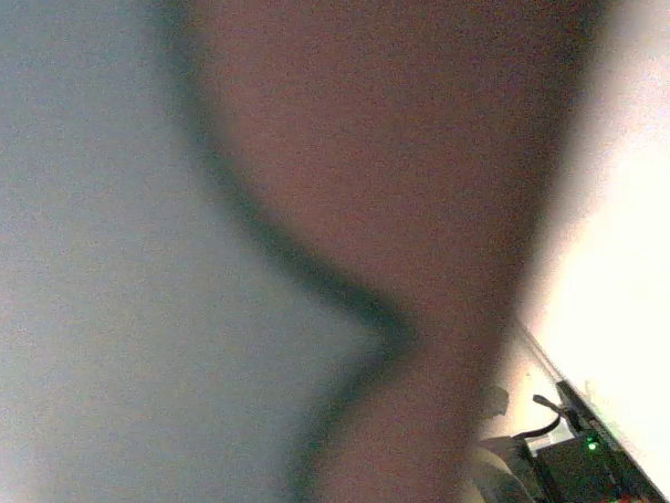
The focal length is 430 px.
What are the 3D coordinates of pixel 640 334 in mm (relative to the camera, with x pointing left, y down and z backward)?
(-192, 52, -273)

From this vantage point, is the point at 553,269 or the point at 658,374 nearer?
the point at 658,374

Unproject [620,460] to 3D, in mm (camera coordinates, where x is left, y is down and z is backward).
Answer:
(-264, 193, -400)

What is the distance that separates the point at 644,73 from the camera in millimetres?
175

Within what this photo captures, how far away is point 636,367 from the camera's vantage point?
30.1 cm

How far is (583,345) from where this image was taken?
39.9cm

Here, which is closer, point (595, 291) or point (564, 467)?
point (595, 291)

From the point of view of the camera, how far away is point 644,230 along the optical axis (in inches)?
8.74

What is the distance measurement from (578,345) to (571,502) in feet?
0.491

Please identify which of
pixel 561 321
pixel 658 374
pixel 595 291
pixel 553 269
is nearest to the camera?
pixel 658 374

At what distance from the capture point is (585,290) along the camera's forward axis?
33.6 centimetres

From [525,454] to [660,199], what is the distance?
13.66 inches

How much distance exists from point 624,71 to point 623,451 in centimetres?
36.7

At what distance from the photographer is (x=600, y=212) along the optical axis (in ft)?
0.853

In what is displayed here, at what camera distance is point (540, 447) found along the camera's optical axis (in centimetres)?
45.9

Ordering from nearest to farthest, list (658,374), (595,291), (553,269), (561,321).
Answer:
(658,374) → (595,291) → (553,269) → (561,321)

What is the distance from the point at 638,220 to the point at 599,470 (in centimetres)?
31.6

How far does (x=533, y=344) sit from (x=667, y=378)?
0.359 meters

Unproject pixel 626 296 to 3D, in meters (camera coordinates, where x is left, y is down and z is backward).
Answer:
(-0.182, 0.028, -0.272)

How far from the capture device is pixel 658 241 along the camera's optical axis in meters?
0.213

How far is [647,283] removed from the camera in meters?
0.239

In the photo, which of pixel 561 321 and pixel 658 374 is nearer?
pixel 658 374

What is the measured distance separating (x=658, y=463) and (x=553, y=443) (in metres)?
0.122
